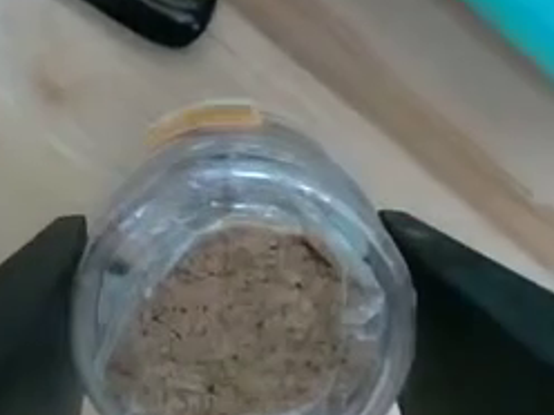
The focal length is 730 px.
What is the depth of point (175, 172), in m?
0.09
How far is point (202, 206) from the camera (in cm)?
8.9
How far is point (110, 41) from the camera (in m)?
0.14
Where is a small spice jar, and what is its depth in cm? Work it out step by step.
Pixel: (246, 302)
Endpoints: (101, 218), (393, 399)
Size in the image = sqrt((393 - 101)**2 + (399 - 218)**2) = 344 px
True size ~ 4.3 cm
Depth = focal length * true size / size in the image = 730 * 4.3 / 344 = 9.1 cm
